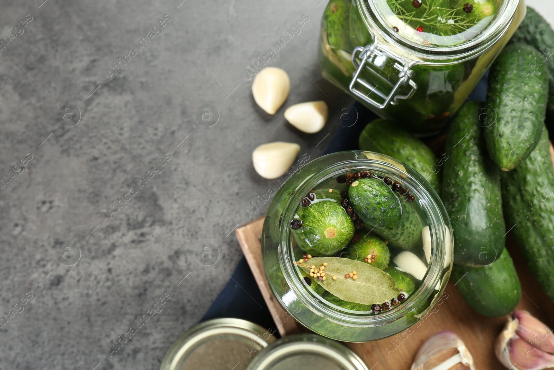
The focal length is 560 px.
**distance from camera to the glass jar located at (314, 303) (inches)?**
roughly 11.4 inches

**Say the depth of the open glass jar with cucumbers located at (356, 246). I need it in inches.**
roughly 11.7 inches

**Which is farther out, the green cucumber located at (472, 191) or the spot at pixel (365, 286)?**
the green cucumber located at (472, 191)

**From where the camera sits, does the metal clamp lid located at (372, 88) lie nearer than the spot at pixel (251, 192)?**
yep

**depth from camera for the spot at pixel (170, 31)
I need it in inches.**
roughly 17.1 inches

